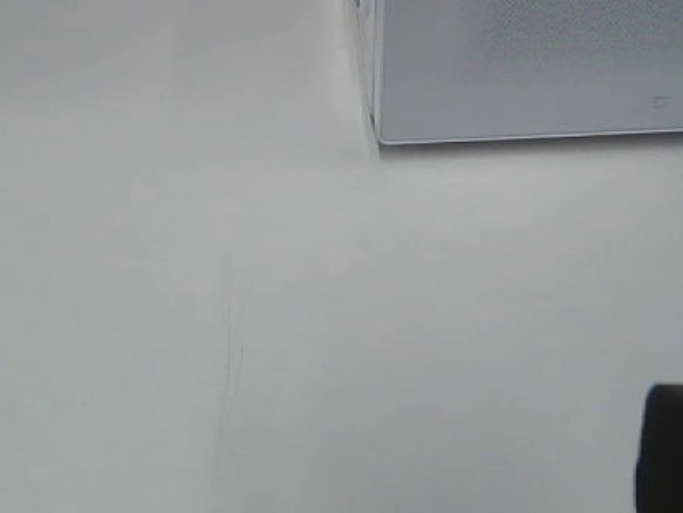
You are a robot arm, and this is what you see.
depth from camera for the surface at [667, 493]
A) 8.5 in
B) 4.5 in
B)
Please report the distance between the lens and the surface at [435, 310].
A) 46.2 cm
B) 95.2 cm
A)
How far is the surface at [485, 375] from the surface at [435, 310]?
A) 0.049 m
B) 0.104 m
A)
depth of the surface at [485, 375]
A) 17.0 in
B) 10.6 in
A)
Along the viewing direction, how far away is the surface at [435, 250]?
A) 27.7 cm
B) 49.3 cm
B)
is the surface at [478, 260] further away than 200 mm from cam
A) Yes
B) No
A)
